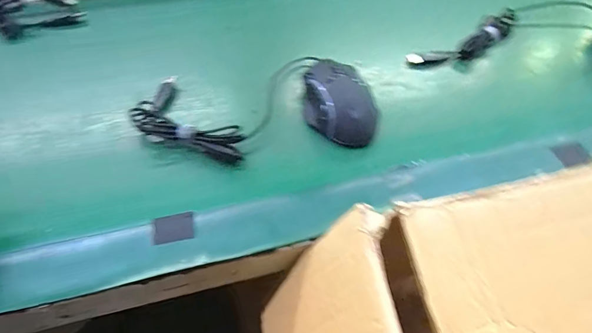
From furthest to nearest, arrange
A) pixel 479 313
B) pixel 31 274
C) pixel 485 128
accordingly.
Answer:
pixel 485 128, pixel 31 274, pixel 479 313

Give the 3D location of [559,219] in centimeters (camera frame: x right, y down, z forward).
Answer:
(20.4, 4.1, 28.9)

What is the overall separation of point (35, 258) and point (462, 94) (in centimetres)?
46.9

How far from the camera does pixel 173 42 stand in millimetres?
531

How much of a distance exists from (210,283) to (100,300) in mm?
87

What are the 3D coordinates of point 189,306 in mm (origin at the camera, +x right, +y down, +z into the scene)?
(-144, 190, 507)

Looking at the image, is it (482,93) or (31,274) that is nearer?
(31,274)

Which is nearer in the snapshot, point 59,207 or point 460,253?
point 460,253

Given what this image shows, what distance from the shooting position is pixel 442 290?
26.2 cm

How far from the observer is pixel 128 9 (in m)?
0.52

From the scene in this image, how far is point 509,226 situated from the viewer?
0.28 meters

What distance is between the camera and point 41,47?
0.49 metres

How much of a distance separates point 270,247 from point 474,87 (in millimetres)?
330

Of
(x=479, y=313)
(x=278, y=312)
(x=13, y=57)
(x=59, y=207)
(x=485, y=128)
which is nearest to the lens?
(x=479, y=313)

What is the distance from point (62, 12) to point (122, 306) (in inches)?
16.01

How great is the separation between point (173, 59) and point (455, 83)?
0.38 metres

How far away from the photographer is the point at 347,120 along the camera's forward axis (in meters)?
0.38

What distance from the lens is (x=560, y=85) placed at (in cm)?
46.1

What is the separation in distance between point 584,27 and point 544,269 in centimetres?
38.6

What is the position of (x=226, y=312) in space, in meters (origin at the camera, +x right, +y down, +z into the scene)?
(-0.093, 0.197, 0.503)

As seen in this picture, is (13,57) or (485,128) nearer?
(485,128)

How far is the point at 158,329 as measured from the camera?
0.49 metres

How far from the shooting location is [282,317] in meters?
0.34
